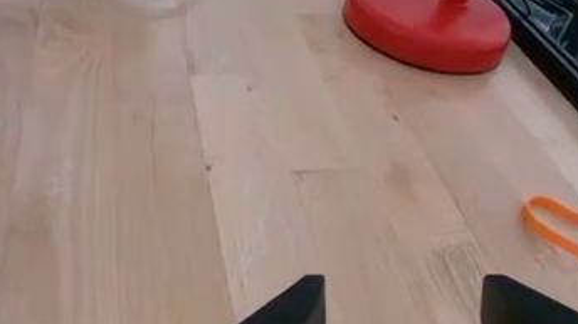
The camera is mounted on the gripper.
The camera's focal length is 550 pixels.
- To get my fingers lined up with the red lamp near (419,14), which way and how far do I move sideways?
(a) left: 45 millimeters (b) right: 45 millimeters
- (b)
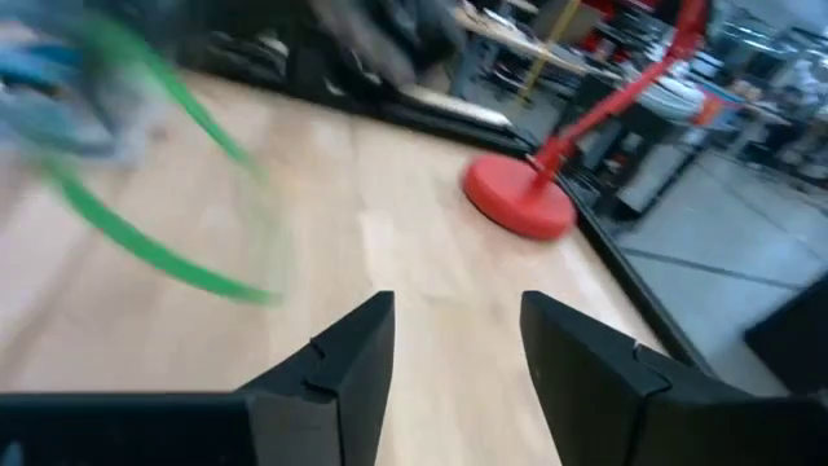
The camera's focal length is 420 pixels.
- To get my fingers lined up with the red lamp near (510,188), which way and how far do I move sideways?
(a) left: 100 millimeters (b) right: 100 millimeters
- (b)
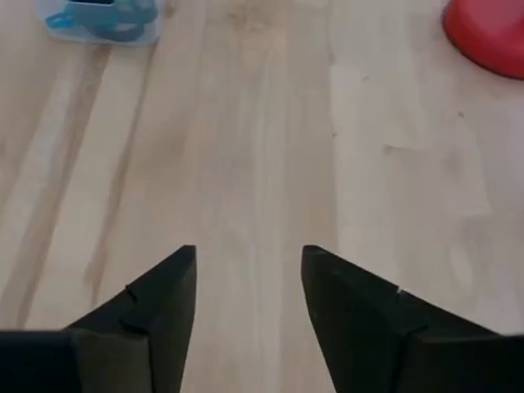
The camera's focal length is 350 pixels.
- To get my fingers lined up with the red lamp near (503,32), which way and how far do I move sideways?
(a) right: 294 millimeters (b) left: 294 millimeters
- (a)
